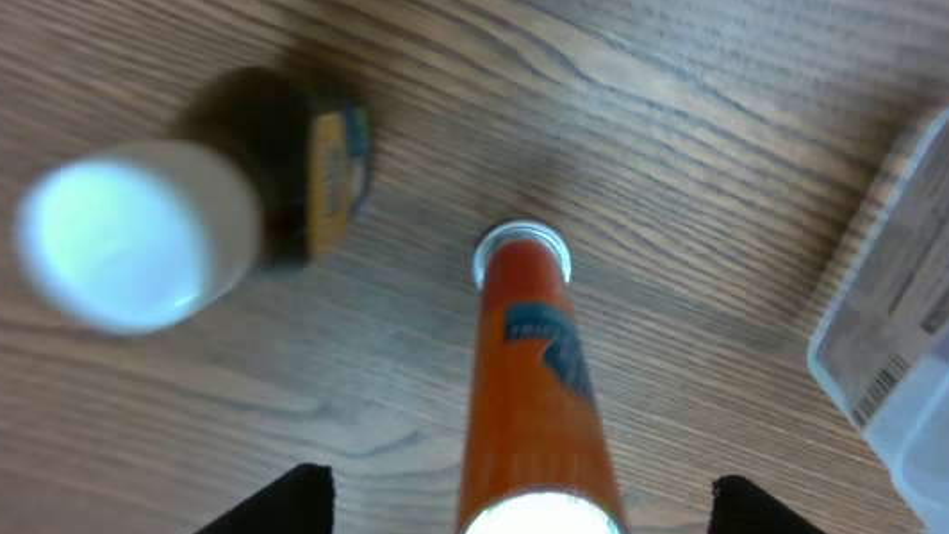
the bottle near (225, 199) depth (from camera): 4 inches
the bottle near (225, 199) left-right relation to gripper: left
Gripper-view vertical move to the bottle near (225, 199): up
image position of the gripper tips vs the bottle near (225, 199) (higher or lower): lower
